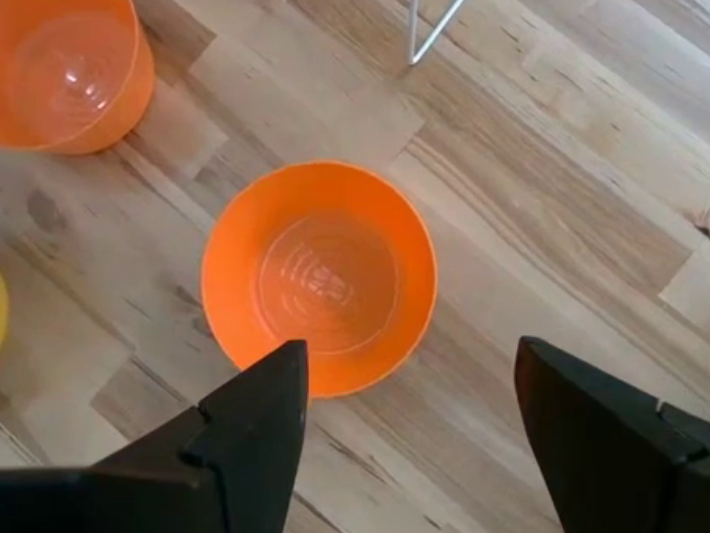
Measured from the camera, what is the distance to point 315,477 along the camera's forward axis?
29.3 cm

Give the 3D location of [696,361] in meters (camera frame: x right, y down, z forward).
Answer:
(0.197, 0.055, 0.283)

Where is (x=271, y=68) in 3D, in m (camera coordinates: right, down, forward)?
(-0.052, -0.124, 0.322)

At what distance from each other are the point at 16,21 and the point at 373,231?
10.11 inches

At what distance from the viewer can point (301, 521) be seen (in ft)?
0.96

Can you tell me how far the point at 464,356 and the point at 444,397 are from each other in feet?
0.09

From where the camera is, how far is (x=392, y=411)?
0.29 metres

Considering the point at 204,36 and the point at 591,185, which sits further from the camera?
the point at 204,36

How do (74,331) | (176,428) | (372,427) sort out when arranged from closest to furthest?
(176,428) → (372,427) → (74,331)

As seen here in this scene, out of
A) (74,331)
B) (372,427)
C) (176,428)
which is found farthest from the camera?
(74,331)

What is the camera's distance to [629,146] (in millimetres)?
298

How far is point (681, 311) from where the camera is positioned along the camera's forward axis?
0.29 m

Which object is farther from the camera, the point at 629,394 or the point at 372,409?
the point at 372,409

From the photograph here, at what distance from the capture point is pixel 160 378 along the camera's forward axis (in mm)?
308

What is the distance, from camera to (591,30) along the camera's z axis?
30.7 centimetres

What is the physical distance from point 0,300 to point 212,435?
28.3cm

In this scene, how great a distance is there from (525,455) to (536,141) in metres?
0.18

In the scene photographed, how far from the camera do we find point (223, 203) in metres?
0.32

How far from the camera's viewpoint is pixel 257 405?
7.5cm

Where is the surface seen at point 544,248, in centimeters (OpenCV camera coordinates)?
(11.2, -1.0, 29.7)

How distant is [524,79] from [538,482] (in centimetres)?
23.8

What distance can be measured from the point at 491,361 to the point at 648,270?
10.6cm

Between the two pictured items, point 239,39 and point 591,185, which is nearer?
point 591,185
